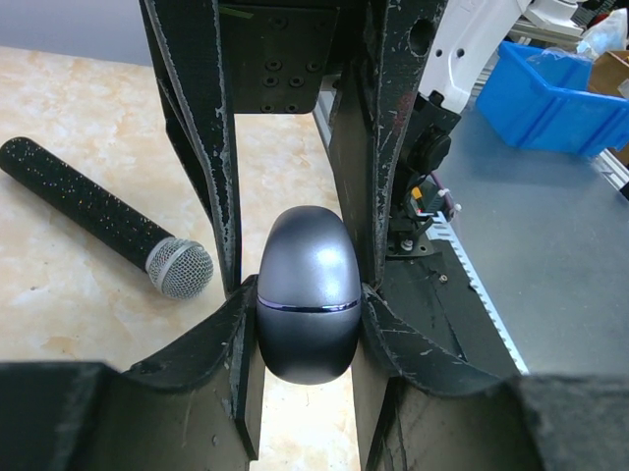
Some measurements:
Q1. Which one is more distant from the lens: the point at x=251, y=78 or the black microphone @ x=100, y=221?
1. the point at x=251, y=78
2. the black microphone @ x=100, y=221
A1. 2

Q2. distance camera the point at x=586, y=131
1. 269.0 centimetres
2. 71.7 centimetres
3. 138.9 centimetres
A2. 2

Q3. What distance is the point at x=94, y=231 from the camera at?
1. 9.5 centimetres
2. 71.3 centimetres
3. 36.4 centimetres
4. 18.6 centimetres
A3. 3

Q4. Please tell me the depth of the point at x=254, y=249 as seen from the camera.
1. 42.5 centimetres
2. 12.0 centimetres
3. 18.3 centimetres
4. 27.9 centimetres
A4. 1

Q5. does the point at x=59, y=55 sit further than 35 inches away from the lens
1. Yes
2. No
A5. 2

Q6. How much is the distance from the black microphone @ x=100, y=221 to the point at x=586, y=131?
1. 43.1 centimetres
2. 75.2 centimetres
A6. 2

